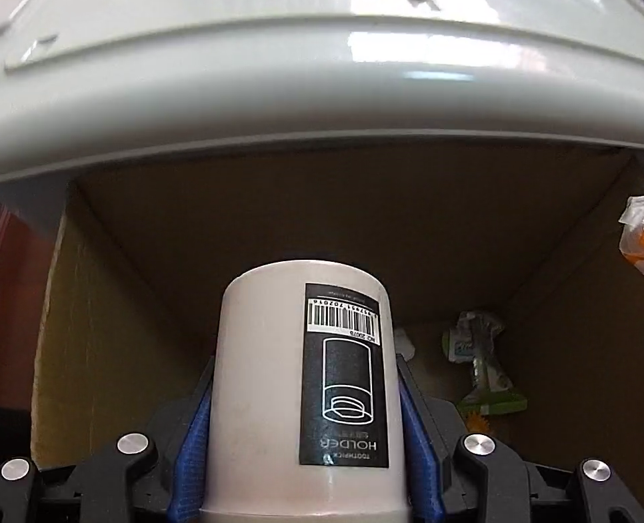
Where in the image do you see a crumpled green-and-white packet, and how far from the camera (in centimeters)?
(486, 369), 41.1 centimeters

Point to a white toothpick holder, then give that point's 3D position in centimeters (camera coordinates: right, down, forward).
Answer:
(306, 436), at (-0.3, 3.3, 7.3)

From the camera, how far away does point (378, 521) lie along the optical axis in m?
0.07

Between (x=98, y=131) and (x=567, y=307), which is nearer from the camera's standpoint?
(x=98, y=131)

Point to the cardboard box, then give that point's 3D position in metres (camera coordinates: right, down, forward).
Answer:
(539,262), at (0.204, 0.000, 0.345)

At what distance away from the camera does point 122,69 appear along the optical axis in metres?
0.16

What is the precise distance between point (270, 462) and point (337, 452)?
1.3 centimetres

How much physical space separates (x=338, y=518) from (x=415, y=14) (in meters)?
0.22

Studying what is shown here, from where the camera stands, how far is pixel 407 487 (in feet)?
0.25

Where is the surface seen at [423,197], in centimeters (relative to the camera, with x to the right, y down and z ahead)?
(6.0, -3.8, 23.5)

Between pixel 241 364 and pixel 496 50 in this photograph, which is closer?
pixel 241 364

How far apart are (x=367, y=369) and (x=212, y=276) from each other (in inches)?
9.26

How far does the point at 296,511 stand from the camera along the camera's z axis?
64mm

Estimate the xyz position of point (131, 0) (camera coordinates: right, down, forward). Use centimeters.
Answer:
(-11.9, -16.6, 20.0)

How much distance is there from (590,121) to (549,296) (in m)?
0.22

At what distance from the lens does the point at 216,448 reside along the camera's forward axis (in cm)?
7.9

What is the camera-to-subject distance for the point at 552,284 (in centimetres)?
33.7

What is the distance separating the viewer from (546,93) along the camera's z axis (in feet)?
0.51

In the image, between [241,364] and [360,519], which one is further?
[241,364]

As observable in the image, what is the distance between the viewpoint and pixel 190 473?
0.236 ft
